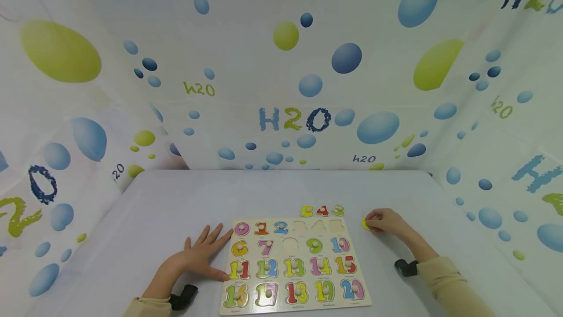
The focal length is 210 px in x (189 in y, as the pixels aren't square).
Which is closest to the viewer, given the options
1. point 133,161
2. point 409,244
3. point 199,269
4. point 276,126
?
point 199,269

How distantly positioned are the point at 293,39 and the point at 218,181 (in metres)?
0.493

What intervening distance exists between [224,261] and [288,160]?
1.240ft

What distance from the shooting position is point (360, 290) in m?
0.436

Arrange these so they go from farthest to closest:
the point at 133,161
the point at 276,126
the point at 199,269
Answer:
the point at 133,161
the point at 276,126
the point at 199,269

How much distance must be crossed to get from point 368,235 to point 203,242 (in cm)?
40.5

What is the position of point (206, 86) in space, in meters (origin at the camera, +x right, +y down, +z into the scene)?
(-0.199, -0.193, 0.516)

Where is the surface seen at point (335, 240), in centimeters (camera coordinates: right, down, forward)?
(11.8, 22.9, 52.3)

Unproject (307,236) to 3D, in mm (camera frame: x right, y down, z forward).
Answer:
(50, 219, 528)

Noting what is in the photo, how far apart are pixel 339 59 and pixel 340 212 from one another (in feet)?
1.437

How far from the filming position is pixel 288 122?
23.44 inches

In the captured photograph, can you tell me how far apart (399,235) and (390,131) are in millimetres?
316

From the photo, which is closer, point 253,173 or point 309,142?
point 309,142

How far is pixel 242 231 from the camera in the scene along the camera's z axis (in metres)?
0.526

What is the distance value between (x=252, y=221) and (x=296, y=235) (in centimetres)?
11.9

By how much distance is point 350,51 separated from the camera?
464 mm

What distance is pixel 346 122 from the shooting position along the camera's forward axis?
60.1 cm

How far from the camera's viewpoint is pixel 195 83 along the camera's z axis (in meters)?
0.521

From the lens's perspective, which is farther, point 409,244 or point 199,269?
point 409,244

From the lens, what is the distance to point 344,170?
0.764m

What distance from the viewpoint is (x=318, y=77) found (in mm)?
504

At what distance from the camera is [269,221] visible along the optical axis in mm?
557

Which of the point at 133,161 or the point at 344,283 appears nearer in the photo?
the point at 344,283
